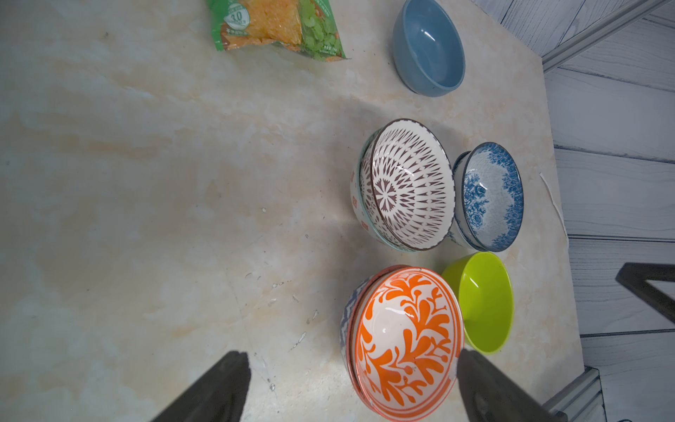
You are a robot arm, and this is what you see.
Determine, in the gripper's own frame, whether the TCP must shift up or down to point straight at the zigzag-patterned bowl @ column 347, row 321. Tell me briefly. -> Move the gripper down.
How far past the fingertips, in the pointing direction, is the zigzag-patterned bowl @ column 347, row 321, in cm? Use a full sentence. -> Projected onto the approach axis, the distance from the fingertips to the zigzag-patterned bowl @ column 347, row 321 comes to 7.1 cm.
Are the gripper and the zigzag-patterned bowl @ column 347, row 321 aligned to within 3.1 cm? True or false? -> False.
